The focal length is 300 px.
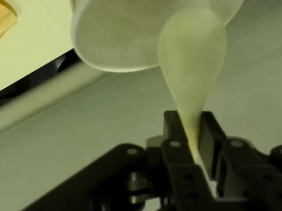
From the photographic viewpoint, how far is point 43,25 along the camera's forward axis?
291 millimetres

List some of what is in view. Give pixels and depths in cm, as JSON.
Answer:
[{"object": "pale spoon", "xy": [192, 48], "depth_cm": 16.0}]

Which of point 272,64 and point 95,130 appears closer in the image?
point 272,64

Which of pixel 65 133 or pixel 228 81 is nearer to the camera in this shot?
pixel 228 81

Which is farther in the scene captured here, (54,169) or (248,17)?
(54,169)

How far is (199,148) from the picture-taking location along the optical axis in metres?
0.162

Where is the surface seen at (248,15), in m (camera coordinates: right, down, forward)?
(0.127, -0.108, 0.361)

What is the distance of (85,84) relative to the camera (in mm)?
428

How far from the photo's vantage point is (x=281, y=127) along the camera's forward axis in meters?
0.327

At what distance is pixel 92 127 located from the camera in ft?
1.365

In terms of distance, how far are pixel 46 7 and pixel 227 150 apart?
0.718ft

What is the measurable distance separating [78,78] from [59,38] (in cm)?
10.9

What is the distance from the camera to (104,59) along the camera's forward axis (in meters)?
0.165

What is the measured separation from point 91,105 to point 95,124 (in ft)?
0.095

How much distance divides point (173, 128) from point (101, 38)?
60 millimetres

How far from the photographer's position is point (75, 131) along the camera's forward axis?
424mm

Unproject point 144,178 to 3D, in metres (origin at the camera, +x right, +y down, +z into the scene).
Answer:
(0.002, 0.029, 0.121)

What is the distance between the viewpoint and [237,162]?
11.4 cm
